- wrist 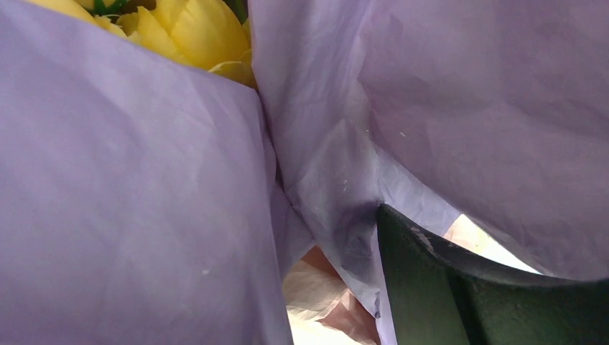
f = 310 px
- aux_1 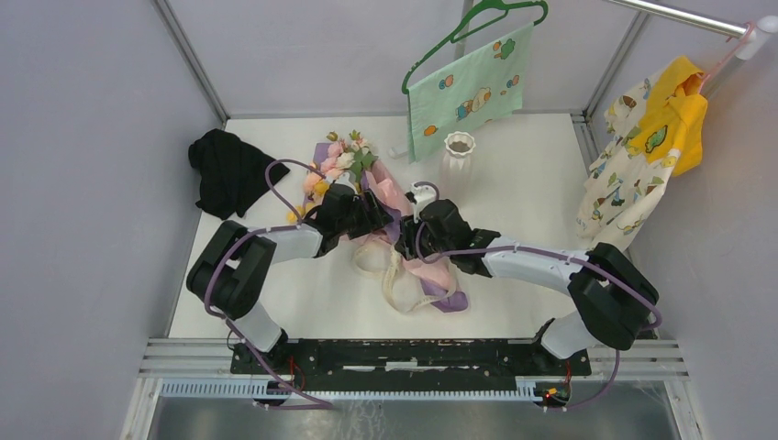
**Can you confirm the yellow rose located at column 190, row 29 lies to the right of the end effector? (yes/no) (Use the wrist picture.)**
No.

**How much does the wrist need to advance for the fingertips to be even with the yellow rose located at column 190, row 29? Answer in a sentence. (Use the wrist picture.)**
The axial distance from the jaws to the yellow rose located at column 190, row 29 is 2.1 cm.

